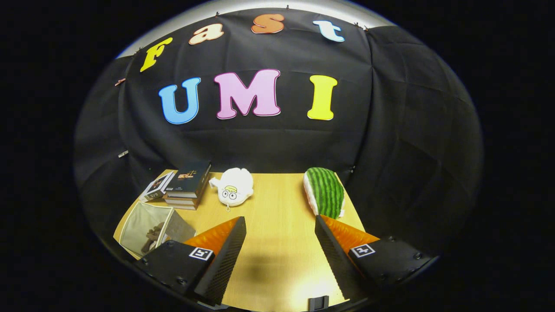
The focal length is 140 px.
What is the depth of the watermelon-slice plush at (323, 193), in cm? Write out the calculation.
Real size: about 13.7 cm
Edge pixels: (305, 193), (344, 193)
Size in pixels = 344 - 305 = 39 px
Depth = focal length * real size / size in pixels = 140 * 13.7 / 39 = 49.2 cm
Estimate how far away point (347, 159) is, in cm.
96.4
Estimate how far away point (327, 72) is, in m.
0.631
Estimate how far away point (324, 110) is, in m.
0.764
